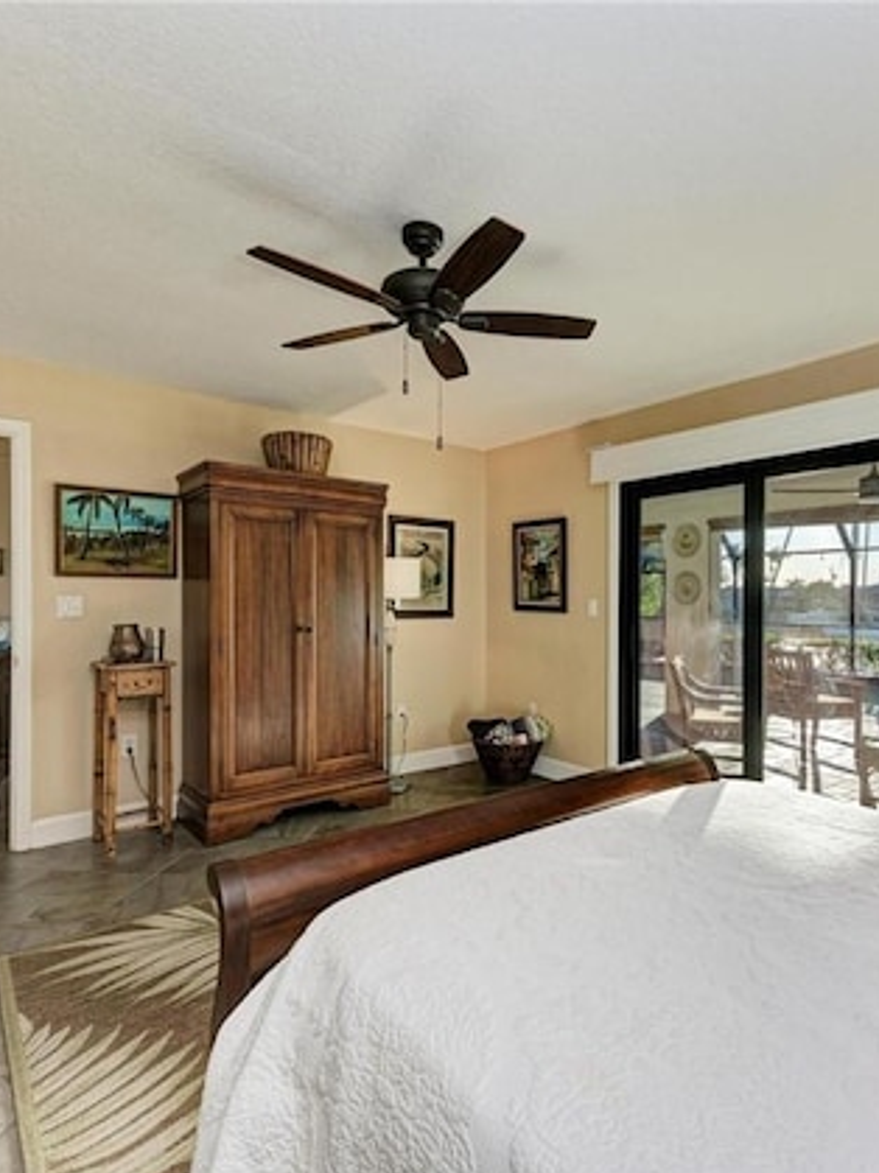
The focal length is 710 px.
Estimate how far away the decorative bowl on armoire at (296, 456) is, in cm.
401.6
